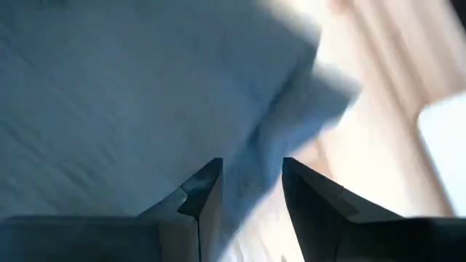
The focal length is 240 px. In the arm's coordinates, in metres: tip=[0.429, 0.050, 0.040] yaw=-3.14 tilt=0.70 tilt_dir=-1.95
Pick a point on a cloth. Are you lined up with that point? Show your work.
Cloth: at (131, 94)
Where the gripper would land if lowered vertically: (229, 179)
Offset right in the picture ≈ -0.063 m
Offset up in the picture ≈ 0.047 m
Picture right, in the arm's axes = (cos(yaw), sin(yaw)) = (cos(-3.14), sin(-3.14)) = (-1.000, -0.002)
Picture up, in the arm's axes = (-sin(yaw), cos(yaw)) = (0.002, -1.000)
Move = offset right · picture right + offset up · picture up = -0.063 · (-1.000, -0.002) + 0.047 · (0.002, -1.000) = (0.063, -0.047) m
Target = tip + move = (0.429, 0.050) + (0.063, -0.047) = (0.492, 0.003) m
Distance to move = √(0.063² + (-0.047)²) = 0.079 m
Lined up (within 0.02 m)? 0.079 ≥ 0.02, so no
